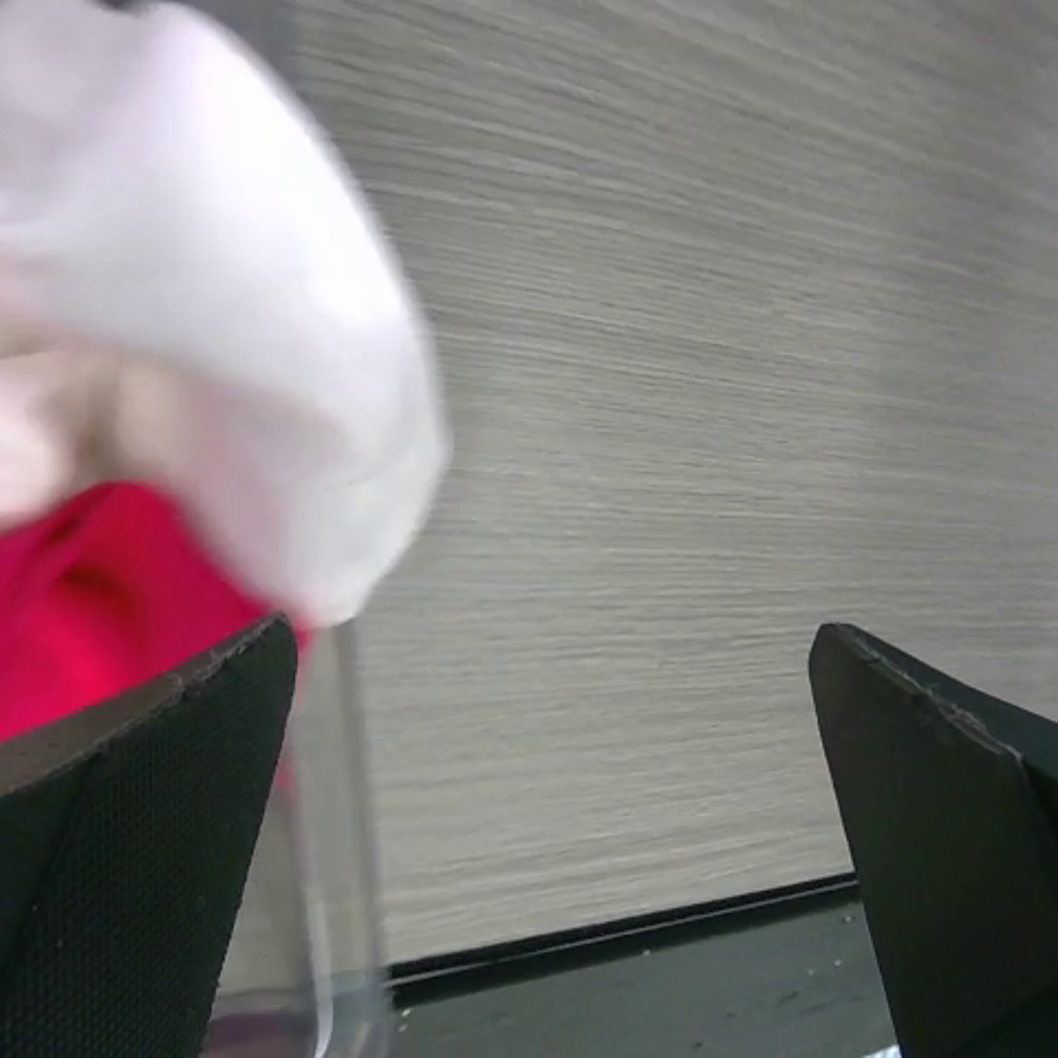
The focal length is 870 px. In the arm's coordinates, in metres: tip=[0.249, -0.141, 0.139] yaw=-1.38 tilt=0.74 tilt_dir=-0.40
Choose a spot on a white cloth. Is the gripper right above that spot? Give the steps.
White cloth: pixel (109, 177)
Going straight down, the gripper lands at: (369, 491)
Error right in the picture ≈ -0.060 m
Error up in the picture ≈ 0.076 m
Picture right, in the arm's axes = (cos(yaw), sin(yaw)) = (cos(-1.38), sin(-1.38)) = (0.190, -0.982)
Picture up, in the arm's axes = (-sin(yaw), cos(yaw)) = (0.982, 0.190)
Move = error right * picture right + error up * picture up = -0.060 * (0.190, -0.982) + 0.076 * (0.982, 0.190) = (0.063, 0.073) m
New position = tip + move = (0.249, -0.141) + (0.063, 0.073) = (0.312, -0.068) m
Length of the move = sqrt(0.063^2 + 0.073^2) = 0.096 m
Lined up (within 0.02 m)? 0.096 >= 0.02, so no
